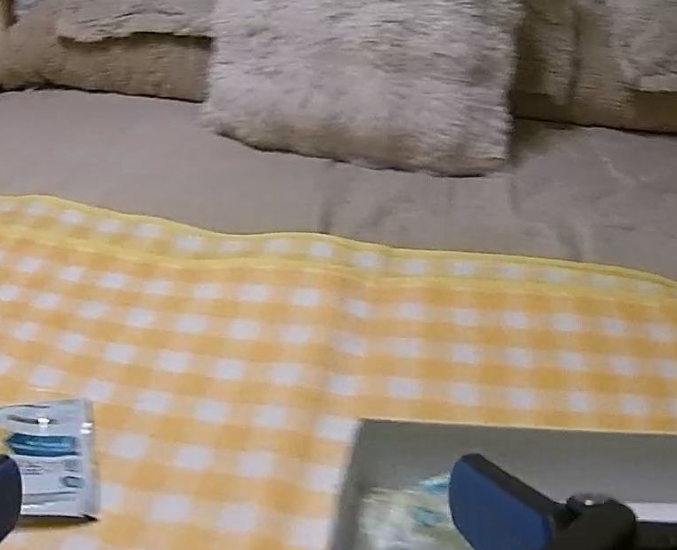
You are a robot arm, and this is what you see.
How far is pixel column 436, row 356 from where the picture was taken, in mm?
Roughly 445 mm.
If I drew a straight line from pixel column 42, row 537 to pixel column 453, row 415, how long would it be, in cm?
Around 25.0 cm.
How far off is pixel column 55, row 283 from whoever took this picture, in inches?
19.5 in from the camera.
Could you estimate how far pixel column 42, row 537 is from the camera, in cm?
Its depth is about 30.5 cm.
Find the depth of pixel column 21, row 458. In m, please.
Close to 0.338 m.
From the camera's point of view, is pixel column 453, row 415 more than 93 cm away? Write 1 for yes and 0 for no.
0
